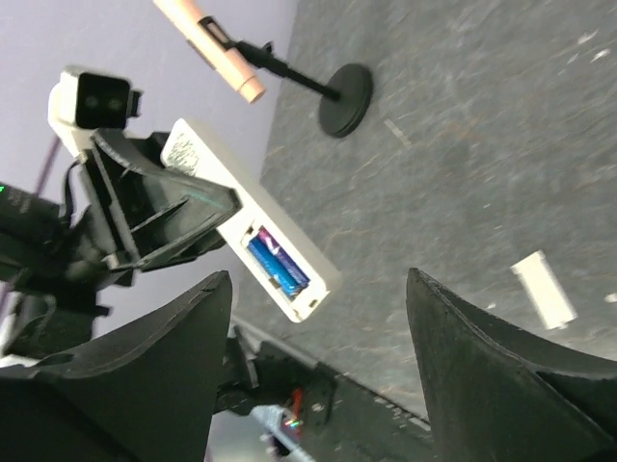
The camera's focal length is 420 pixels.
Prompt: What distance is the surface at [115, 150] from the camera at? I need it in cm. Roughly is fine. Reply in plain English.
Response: Along the camera's viewing axis, the surface at [115, 150] is 28 centimetres out.

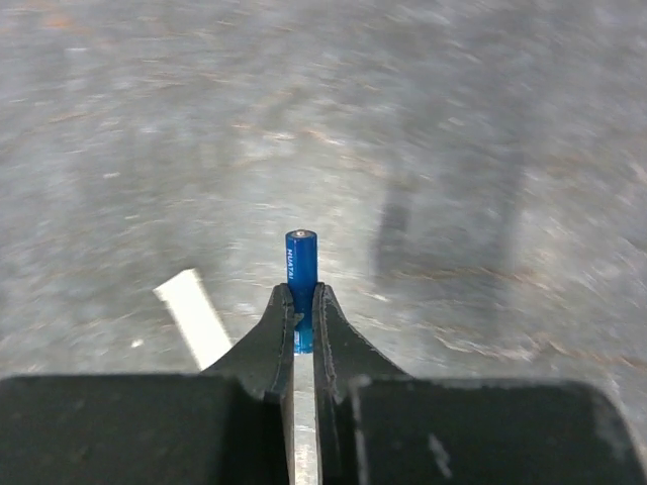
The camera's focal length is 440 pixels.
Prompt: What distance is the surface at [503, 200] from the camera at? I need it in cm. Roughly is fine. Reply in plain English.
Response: Along the camera's viewing axis, the surface at [503, 200] is 17 centimetres out.

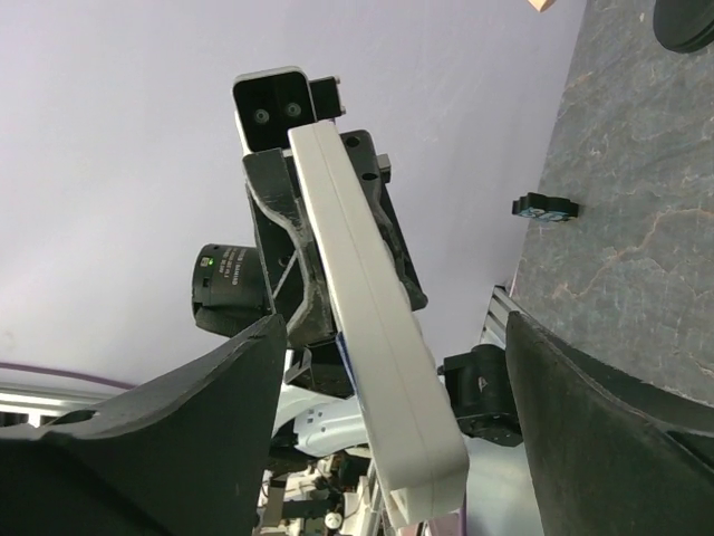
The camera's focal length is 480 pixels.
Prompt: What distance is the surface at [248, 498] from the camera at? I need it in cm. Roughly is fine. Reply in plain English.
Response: Along the camera's viewing axis, the surface at [248, 498] is 12 centimetres out.

